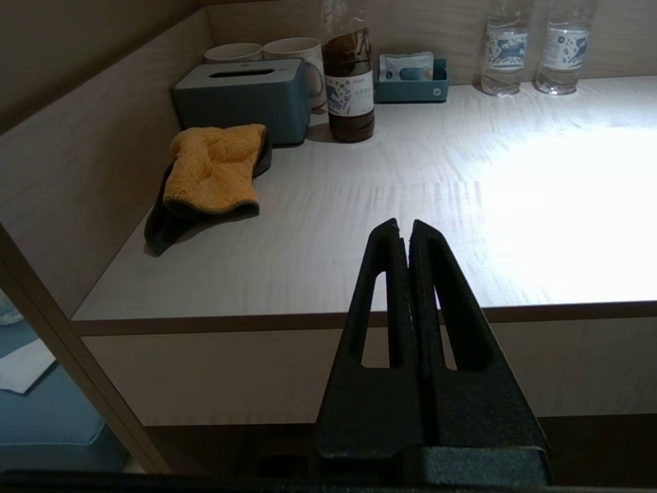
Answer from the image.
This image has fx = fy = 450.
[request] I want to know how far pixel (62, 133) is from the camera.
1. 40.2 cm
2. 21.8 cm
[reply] 1.
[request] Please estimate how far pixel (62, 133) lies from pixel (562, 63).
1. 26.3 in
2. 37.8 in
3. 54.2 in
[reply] 1.
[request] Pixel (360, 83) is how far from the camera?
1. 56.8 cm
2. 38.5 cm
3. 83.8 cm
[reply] 1.
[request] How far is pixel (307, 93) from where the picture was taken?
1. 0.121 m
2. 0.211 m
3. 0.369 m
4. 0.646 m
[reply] 4.
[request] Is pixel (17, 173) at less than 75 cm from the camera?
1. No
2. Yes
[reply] 2.
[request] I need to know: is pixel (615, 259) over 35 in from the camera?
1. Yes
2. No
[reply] 2.
